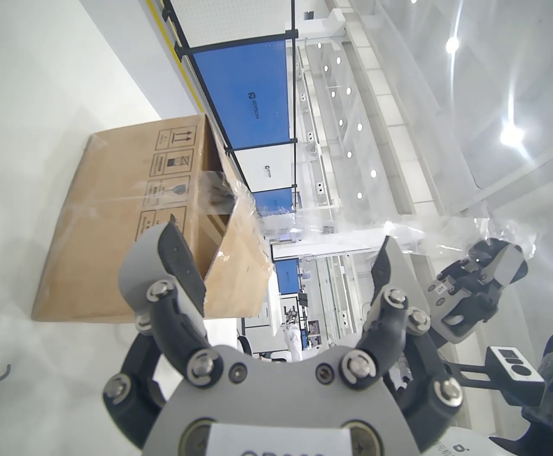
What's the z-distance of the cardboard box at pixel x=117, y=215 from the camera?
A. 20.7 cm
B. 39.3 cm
A. 20.7 cm

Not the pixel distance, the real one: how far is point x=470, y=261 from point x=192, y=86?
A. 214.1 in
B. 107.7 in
B. 107.7 in

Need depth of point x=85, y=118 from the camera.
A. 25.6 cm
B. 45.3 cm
A. 25.6 cm

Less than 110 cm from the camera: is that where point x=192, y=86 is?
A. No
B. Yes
A. No

